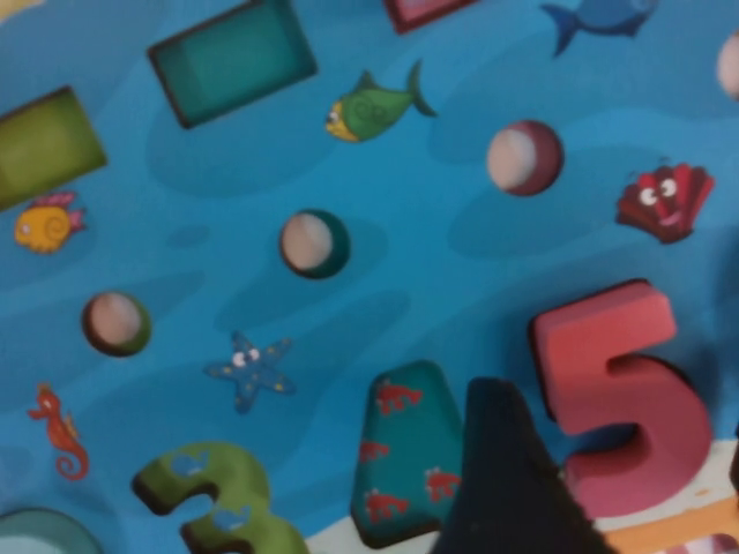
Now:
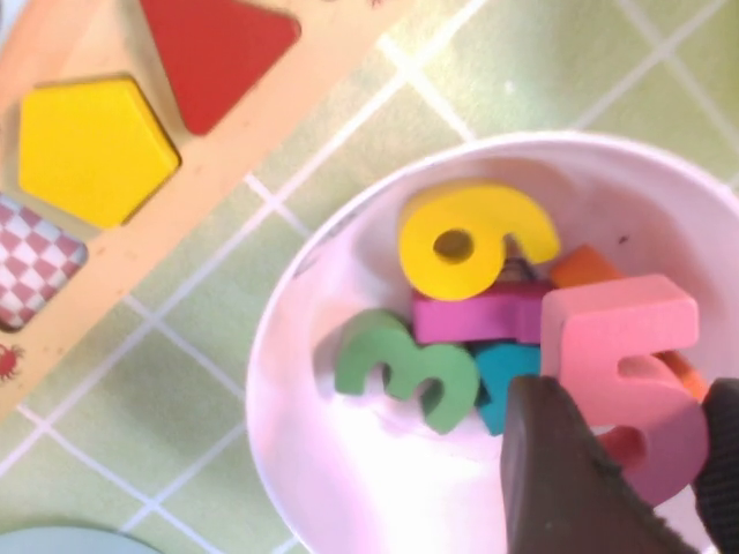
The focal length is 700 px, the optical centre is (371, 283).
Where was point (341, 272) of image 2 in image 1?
out of view
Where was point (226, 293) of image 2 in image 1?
out of view
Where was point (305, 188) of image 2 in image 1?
out of view
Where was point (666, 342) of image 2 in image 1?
moved
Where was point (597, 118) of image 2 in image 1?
out of view
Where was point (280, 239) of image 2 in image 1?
out of view
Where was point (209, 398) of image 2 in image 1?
out of view
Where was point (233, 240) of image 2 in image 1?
out of view
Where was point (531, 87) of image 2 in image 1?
out of view
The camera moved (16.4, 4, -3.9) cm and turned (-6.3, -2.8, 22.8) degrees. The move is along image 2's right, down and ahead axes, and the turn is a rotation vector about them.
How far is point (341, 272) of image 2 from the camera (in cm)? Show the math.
Same point in image 1: out of view, so can't triangulate
Estimated depth ≈ 18.8 cm
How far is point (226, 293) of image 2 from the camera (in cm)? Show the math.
Same point in image 1: out of view, so can't triangulate
Estimated depth ≈ 19.6 cm
